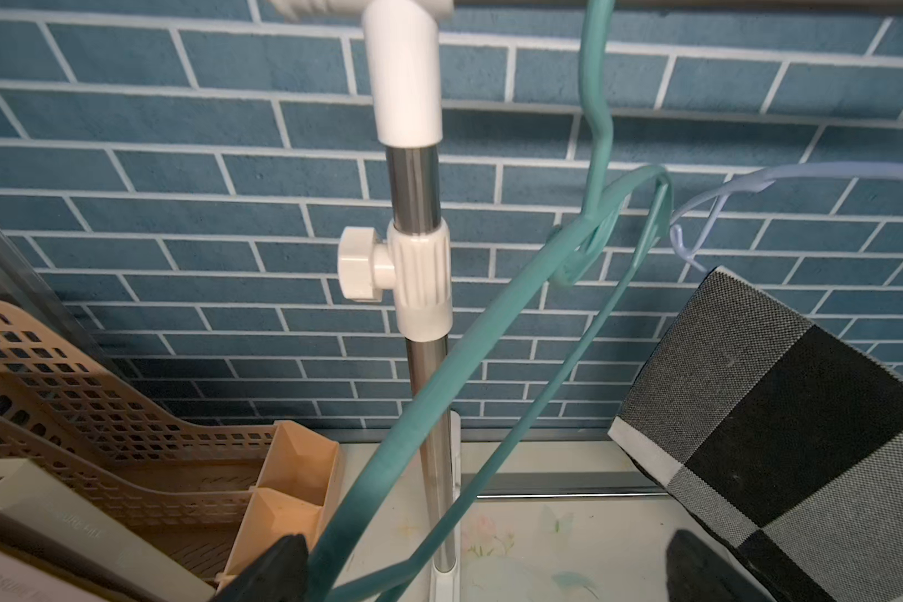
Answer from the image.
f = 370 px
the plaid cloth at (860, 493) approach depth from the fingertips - 126 millimetres.
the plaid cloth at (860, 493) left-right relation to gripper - Right.
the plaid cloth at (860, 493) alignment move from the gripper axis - Right: 271 millimetres and down: 132 millimetres.
